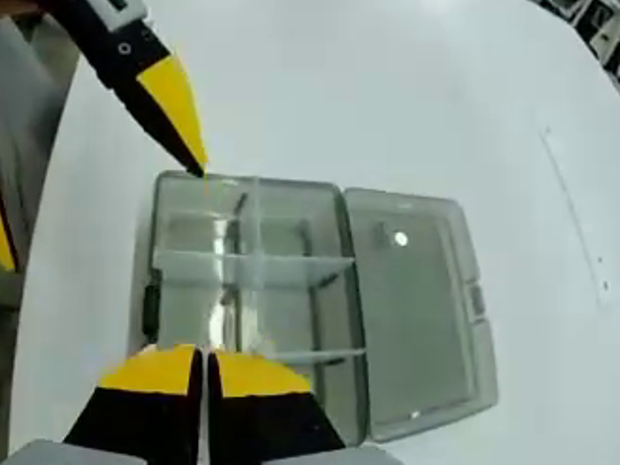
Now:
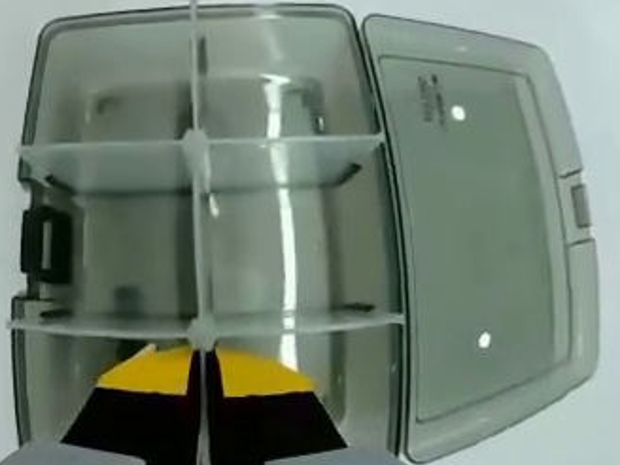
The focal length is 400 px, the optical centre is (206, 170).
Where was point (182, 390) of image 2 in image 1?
on the gripper
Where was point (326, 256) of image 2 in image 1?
[312, 330]
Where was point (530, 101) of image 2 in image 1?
[446, 236]
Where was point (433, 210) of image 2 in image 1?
[379, 301]
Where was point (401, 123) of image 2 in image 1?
[362, 252]
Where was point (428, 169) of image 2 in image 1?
[376, 278]
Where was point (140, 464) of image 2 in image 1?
on the gripper
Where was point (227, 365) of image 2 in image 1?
on the gripper
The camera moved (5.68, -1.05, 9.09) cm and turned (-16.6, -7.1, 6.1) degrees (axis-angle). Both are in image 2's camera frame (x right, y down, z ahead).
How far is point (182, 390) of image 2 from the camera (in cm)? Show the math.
Match in image 1: it moves with the camera, so can't triangulate
Estimated depth ≈ 7.9 cm
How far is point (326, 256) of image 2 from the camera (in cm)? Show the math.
Match in image 1: (312, 330)
Lens distortion: too large to triangulate
Estimated depth ≈ 15.0 cm
